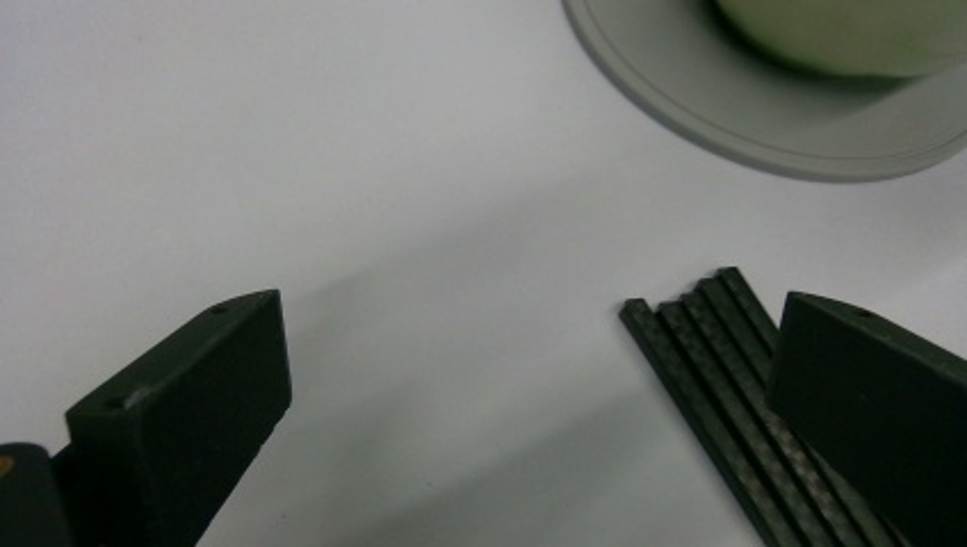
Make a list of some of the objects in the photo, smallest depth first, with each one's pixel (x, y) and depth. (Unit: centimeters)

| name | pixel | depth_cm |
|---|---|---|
| black carbon fiber strip | [744, 482] | 11.2 |
| black carbon fiber strip | [808, 477] | 11.3 |
| black carbon fiber strip | [726, 399] | 11.8 |
| green cup | [849, 37] | 12.6 |
| black carbon fiber strip | [733, 304] | 12.6 |
| gray plate | [678, 60] | 15.6 |

